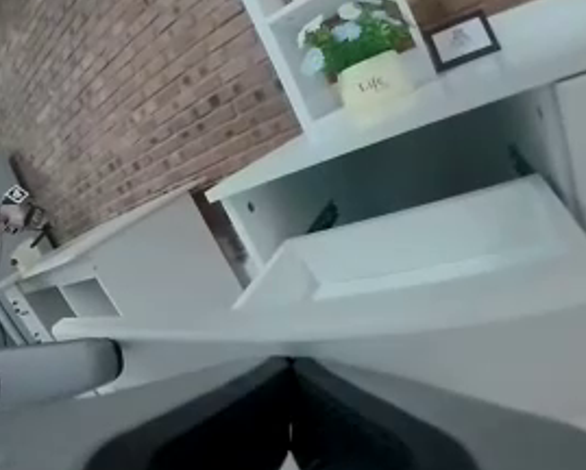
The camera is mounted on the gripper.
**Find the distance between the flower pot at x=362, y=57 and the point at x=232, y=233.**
974 millimetres

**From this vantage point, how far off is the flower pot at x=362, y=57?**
477 millimetres

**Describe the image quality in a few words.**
Slightly blurry and soft.

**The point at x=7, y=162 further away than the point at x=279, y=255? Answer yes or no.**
Yes

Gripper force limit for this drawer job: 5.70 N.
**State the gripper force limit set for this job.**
5.70 N

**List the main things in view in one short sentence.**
A brick wall, white furniture with an open drawer, a potted plant with flowers, a framed picture and dark gripper fingers are in view.

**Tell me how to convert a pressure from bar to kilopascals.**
Multiply the value in bar by 100 to get kilopascals.

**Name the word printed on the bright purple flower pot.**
The pot is cream, not purple; it says "Life".

